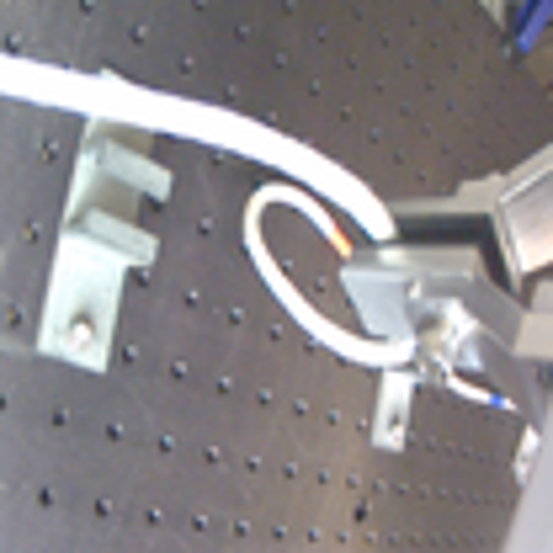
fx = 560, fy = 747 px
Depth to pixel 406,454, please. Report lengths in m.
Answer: 0.338 meters
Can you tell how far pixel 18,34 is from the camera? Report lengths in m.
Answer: 0.190 meters
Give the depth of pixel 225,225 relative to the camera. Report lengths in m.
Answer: 0.253 meters
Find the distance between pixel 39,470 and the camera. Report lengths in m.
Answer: 0.197 meters
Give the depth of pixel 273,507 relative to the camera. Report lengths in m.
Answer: 0.270 meters
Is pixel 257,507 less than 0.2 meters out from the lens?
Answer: no
